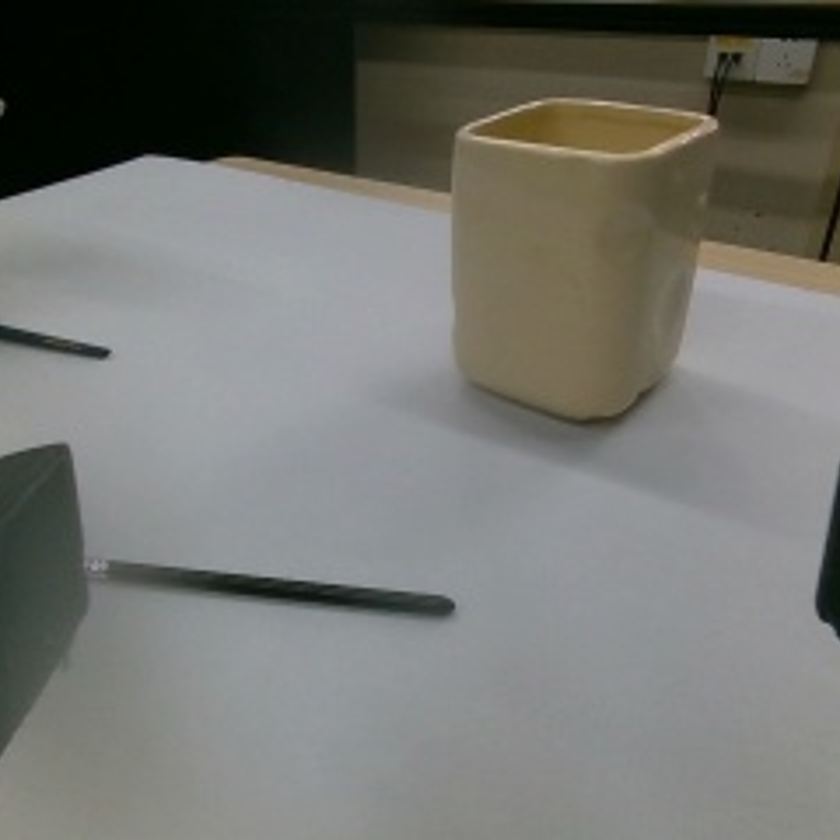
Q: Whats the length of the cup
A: around 0.133 m
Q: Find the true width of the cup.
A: around 0.094 m
